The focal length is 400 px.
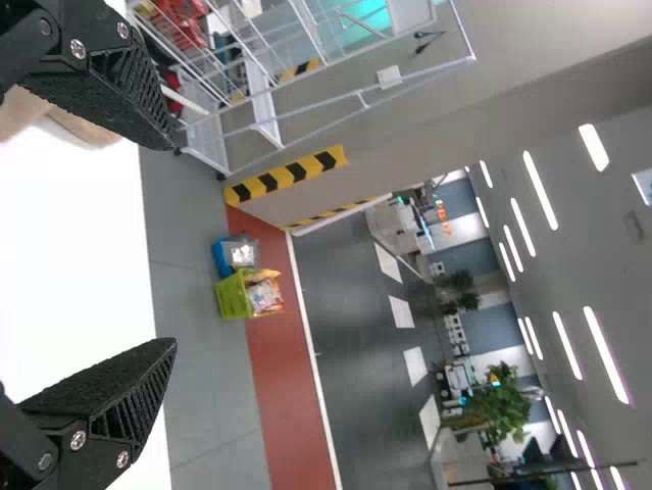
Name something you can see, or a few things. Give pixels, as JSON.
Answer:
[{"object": "ceiling", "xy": [541, 297]}]

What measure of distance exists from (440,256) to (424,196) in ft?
8.438

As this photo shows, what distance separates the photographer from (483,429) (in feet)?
25.191

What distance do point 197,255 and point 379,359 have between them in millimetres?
3352

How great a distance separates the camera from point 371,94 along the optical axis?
7.461ft

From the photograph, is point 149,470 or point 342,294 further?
point 342,294

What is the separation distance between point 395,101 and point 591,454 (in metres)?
9.499

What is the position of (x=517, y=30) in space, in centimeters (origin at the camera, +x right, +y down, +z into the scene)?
(98.5, -110.7, 202.5)

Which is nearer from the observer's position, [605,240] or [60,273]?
[60,273]

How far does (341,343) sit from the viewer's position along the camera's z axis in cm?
374.2

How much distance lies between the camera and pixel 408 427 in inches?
204.73

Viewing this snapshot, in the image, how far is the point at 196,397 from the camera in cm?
174.5

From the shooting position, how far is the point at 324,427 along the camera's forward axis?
9.368 feet

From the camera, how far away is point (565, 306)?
265.17 inches

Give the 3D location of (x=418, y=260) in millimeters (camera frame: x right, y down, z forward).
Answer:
(2857, 487, 12361)

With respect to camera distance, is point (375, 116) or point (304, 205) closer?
point (375, 116)

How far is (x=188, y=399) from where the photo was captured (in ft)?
5.567

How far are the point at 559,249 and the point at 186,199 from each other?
5793mm
